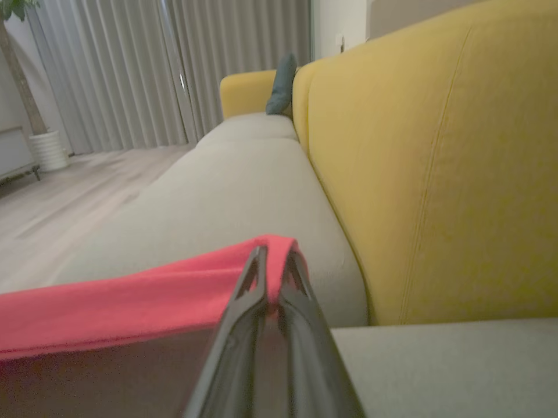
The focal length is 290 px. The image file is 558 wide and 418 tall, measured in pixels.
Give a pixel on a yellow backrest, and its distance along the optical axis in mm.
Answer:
(449,162), 318 mm

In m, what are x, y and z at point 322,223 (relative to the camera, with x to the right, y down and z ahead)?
(0.086, 0.030, 0.569)

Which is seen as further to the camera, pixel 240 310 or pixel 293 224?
pixel 293 224

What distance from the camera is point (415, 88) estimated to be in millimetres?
343

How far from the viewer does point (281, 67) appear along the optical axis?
2128 mm

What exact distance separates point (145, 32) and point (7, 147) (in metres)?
1.789

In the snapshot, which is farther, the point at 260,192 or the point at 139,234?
the point at 260,192

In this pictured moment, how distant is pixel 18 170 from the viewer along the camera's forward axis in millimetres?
2329

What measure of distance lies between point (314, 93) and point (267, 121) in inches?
32.76

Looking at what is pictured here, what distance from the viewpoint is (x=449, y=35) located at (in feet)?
1.044

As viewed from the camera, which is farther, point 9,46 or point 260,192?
point 9,46

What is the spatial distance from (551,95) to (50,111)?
13.570ft

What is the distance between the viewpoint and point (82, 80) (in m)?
3.231

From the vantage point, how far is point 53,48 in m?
3.096

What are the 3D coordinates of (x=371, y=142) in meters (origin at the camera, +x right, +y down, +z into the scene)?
(0.144, -0.103, 0.462)

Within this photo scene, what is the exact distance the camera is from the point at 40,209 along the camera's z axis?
180.4cm

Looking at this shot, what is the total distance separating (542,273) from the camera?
35.9cm

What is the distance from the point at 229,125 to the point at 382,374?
1851mm

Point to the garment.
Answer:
(100,302)
